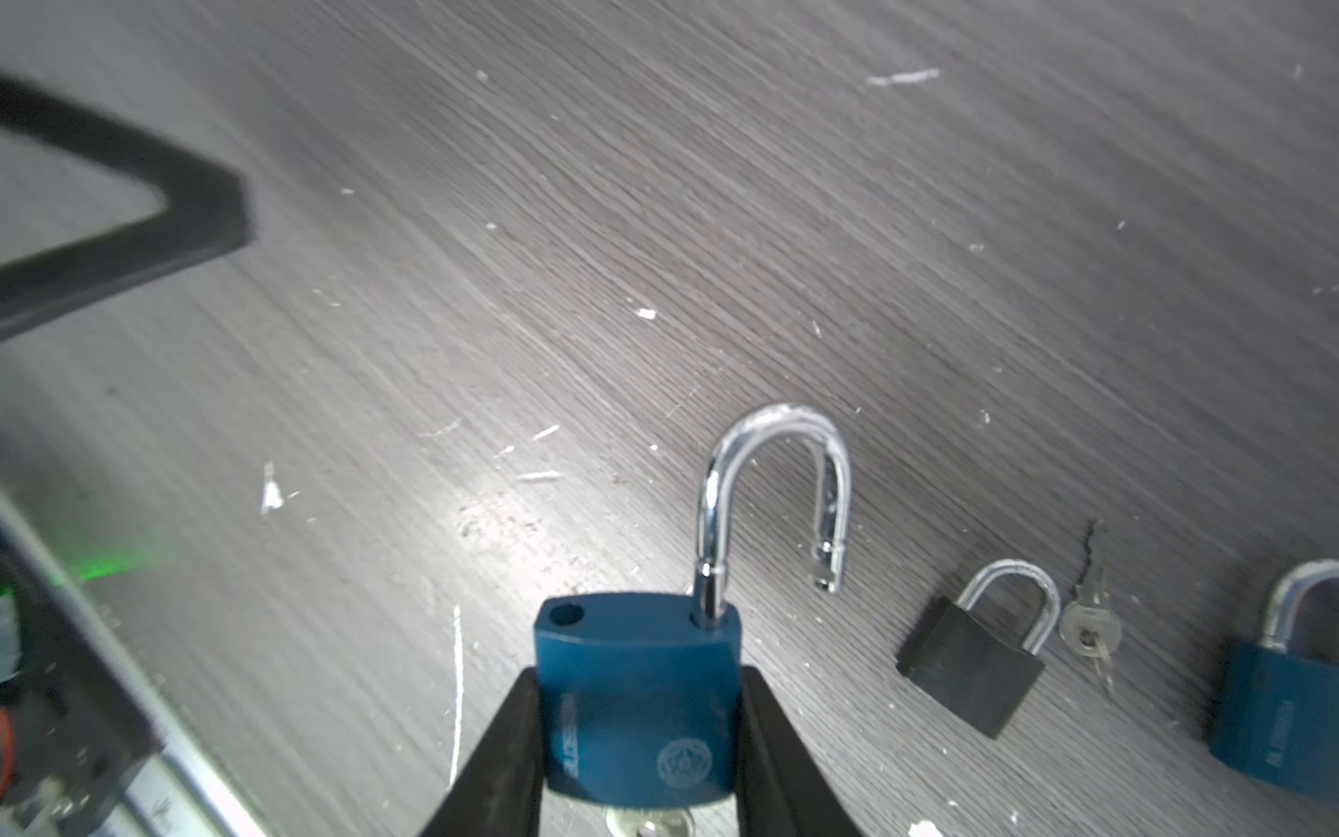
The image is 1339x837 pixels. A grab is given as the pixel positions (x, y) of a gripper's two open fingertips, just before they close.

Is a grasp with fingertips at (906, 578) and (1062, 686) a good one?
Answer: Yes

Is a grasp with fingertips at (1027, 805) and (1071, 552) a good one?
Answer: No

